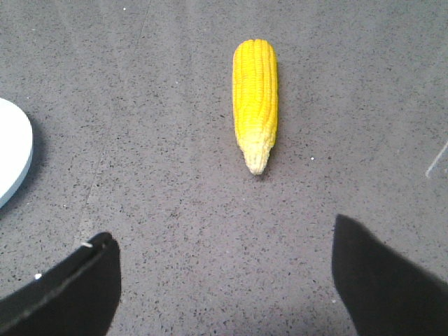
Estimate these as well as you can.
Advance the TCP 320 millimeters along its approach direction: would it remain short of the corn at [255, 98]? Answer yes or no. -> No.
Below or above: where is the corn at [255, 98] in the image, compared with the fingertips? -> Above.
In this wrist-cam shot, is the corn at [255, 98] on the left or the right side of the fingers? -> Right.
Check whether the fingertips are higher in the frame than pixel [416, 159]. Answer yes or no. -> No.
